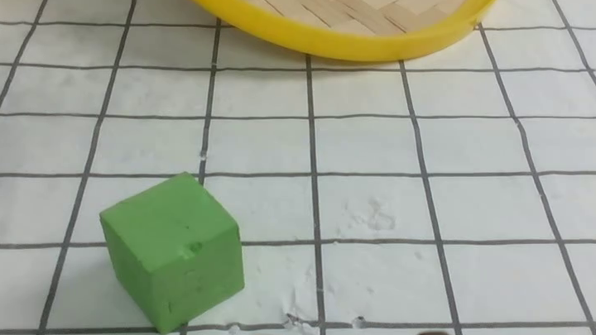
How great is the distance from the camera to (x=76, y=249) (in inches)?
11.34

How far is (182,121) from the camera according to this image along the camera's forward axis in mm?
349

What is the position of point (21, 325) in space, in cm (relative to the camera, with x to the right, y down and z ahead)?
(-9.5, 5.5, 26.1)

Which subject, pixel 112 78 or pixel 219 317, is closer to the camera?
pixel 219 317

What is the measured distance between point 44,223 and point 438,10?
234 millimetres

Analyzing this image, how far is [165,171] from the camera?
1.058 feet

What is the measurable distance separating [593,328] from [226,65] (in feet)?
0.710

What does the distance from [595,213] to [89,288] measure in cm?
20.3

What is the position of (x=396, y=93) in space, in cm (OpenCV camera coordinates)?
(4.8, -3.6, 36.9)

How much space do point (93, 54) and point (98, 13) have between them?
0.136ft

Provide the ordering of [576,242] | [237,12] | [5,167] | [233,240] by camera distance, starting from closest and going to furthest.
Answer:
[233,240] < [576,242] < [5,167] < [237,12]

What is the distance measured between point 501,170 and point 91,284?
177 mm

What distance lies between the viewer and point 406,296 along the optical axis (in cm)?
27.2

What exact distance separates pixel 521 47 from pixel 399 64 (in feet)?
0.228

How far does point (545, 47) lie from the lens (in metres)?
0.403

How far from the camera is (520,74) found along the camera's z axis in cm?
38.4

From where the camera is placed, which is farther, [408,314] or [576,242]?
[576,242]

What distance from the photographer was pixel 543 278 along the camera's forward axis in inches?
11.00

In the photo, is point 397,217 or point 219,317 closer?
point 219,317

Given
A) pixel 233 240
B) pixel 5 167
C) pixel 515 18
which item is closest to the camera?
pixel 233 240

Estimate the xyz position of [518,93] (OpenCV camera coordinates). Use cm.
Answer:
(10.9, -3.6, 37.0)

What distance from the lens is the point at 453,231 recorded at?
0.298 metres

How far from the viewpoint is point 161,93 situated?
0.366m
